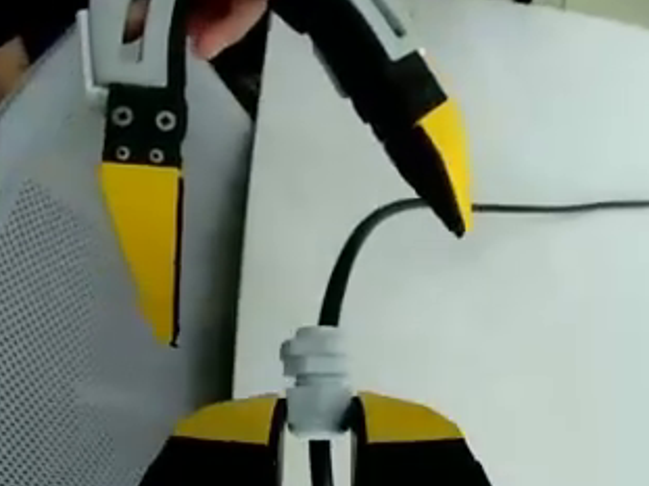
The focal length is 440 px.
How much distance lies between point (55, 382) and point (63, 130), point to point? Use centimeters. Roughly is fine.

14 cm.

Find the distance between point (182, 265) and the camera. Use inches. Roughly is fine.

12 in.

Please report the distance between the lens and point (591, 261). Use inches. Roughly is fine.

13 in.

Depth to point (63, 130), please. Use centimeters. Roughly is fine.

22 cm.

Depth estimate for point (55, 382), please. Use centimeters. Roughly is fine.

20 cm.

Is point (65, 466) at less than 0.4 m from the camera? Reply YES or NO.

YES.

